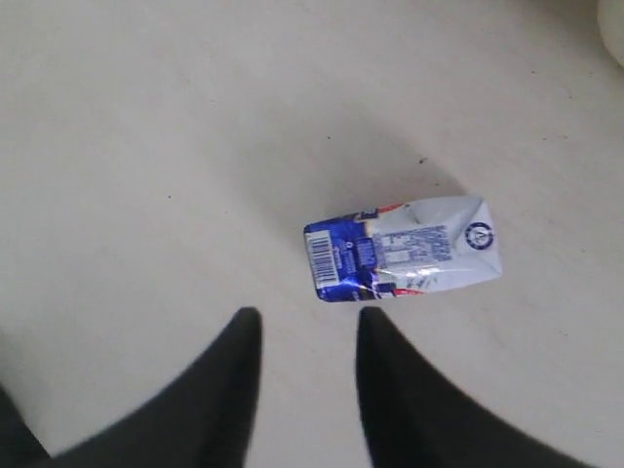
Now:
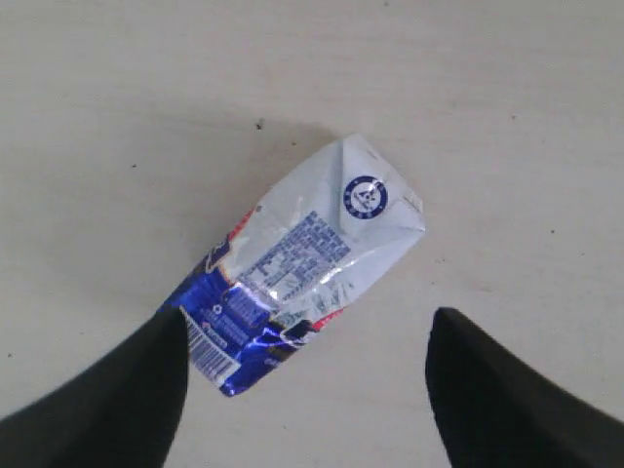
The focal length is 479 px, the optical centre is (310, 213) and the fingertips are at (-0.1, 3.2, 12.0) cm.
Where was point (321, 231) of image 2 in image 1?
[441, 239]
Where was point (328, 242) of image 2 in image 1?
[440, 247]
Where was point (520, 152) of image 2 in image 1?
[574, 274]
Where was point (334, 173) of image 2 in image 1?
[469, 212]
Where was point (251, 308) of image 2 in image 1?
[368, 256]
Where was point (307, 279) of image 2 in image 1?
[414, 260]
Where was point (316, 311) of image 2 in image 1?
[404, 282]
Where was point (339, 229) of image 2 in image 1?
[453, 244]
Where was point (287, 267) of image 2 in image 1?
[407, 246]
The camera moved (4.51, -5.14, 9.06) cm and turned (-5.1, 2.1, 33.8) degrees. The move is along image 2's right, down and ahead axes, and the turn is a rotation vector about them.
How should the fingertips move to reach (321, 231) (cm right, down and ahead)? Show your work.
Same point in image 1: (441, 239)
Lens distortion: small
Corrected for the turn = (441, 239) rotated by (5.1, -2.1, -33.8) degrees = (404, 127)
Parallax in y = 127 - 231 = -104 px
Pixels from centre = 127 - 213 = -86 px
Depth = (focal length · move down - pixels from centre · move ahead) / parallax = (479 · (-5.14) - (-86) · 9.06) / (-104) = (-2462.06 - (-779.16)) / (-104) = -1682.9 / (-104) = 16.2 cm
Right of the camera = (x - centre x) · depth / focal length = (321 - 310) · 16.2 / 479 = 0.4 cm
Down from the camera = (y - centre y) · depth / focal length = (231 - 213) · 16.2 / 479 = 0.6 cm
From the fingertips = (right, down, depth) - fingertips = (0.4, 0.6, 16.2) - (-0.1, 3.2, 12.0) = (0.5, -2.6, 4.2) cm
Between the fingers? no
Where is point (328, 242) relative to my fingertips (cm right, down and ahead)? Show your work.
Same point in image 1: (440, 247)
Lens distortion: small
Corrected for the turn = (440, 247) rotated by (5.1, -2.1, -33.8) degrees = (408, 134)
Parallax in y = 134 - 242 = -108 px
Pixels from centre = 134 - 213 = -79 px
Depth = (focal length · move down - pixels from centre · move ahead) / parallax = (479 · (-5.14) - (-79) · 9.06) / (-108) = (-2462.06 - (-715.74)) / (-108) = -1746.32 / (-108) = 16.2 cm
Right of the camera = (x - centre x) · depth / focal length = (328 - 310) · 16.2 / 479 = 0.6 cm
Down from the camera = (y - centre y) · depth / focal length = (242 - 213) · 16.2 / 479 = 1.0 cm
From the fingertips = (right, down, depth) - fingertips = (0.6, 1.0, 16.2) - (-0.1, 3.2, 12.0) = (0.7, -2.2, 4.2) cm
Between the fingers? no
